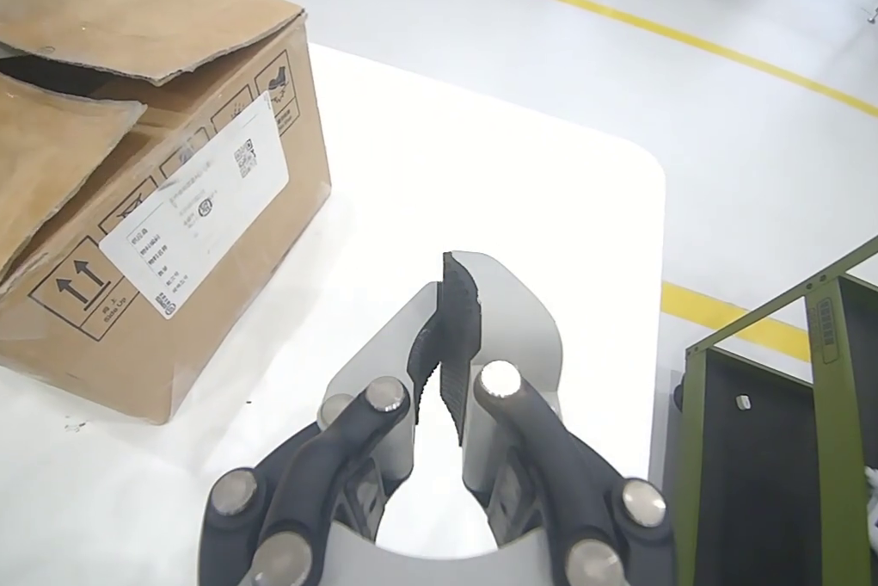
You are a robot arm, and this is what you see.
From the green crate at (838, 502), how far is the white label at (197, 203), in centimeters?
73.3 centimeters

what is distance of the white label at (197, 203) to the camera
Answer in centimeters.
22.8 centimeters

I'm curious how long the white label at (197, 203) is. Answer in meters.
0.126 meters

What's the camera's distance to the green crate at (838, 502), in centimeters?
46.5 centimeters

